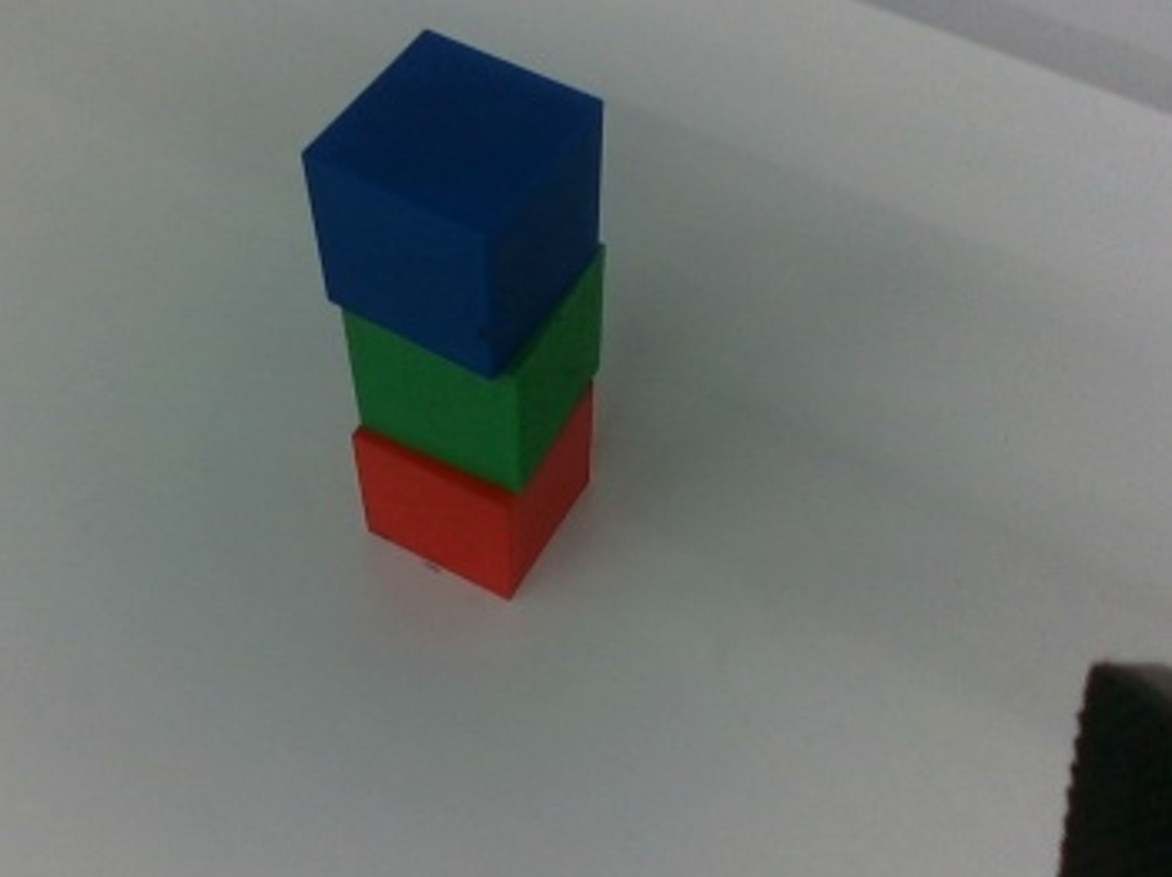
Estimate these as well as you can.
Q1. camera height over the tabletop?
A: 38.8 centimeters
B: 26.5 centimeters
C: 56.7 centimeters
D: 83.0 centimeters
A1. A

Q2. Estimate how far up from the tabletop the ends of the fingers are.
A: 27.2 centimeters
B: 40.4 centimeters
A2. A

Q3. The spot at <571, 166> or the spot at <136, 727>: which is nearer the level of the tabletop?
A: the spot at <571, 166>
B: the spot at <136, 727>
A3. B

